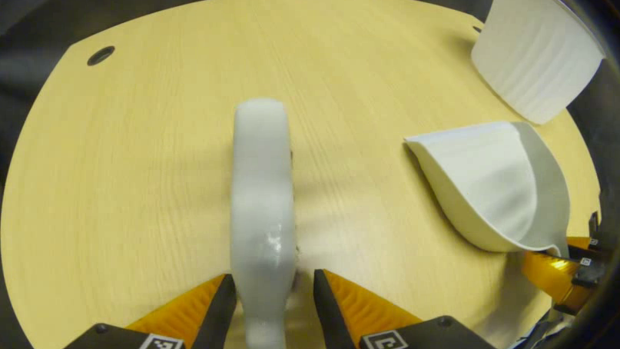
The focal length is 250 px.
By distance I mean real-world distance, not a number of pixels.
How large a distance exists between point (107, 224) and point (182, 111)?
14.1cm

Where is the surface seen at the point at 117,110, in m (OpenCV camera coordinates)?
(-0.212, -0.082, 0.203)

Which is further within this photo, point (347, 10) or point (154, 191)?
point (347, 10)

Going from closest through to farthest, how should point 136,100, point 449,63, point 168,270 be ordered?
point 168,270
point 136,100
point 449,63

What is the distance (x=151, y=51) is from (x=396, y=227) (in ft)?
1.259

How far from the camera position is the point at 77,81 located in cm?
22.0

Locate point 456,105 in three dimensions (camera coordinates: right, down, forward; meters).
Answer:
(0.191, -0.095, 0.262)

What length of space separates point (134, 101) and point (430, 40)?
1.512ft

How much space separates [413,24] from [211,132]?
1.406 feet

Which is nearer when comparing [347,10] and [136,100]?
[136,100]

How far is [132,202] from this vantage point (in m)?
0.166

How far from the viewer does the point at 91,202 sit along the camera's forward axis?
159 millimetres

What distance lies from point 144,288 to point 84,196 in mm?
120

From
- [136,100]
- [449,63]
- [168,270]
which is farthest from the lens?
[449,63]

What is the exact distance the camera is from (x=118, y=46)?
25.6 centimetres

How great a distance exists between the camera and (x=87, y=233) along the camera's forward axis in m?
0.146

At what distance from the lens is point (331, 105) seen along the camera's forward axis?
0.232 meters

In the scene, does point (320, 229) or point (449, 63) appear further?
point (449, 63)

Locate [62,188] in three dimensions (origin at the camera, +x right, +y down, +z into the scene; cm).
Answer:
(-25.4, 2.1, 15.7)

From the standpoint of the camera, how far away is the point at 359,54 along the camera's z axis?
0.277 m

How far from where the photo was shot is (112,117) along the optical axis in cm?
19.9

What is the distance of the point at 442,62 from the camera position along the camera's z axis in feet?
0.989

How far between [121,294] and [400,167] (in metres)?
0.269
